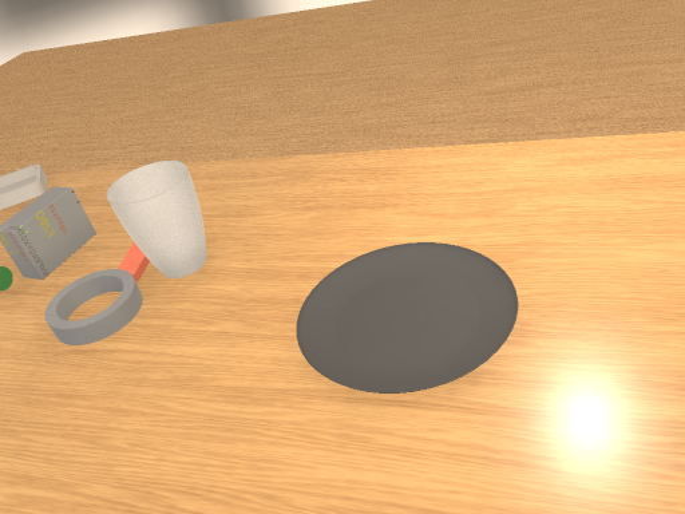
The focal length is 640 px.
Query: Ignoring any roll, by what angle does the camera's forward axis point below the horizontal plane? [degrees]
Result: 35
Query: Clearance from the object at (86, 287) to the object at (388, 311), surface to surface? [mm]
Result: 200
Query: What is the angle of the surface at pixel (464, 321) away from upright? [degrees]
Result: 90
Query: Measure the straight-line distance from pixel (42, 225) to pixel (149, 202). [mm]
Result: 220
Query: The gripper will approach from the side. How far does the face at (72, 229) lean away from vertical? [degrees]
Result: 0
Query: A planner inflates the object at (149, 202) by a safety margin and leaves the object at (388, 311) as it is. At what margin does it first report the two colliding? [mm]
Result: 163
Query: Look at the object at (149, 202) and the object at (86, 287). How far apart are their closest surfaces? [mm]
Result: 25
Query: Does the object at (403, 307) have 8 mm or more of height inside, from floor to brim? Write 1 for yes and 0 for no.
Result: 1
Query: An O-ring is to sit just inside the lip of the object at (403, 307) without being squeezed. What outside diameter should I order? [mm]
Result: 203
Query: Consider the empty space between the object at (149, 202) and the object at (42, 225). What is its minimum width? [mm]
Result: 140
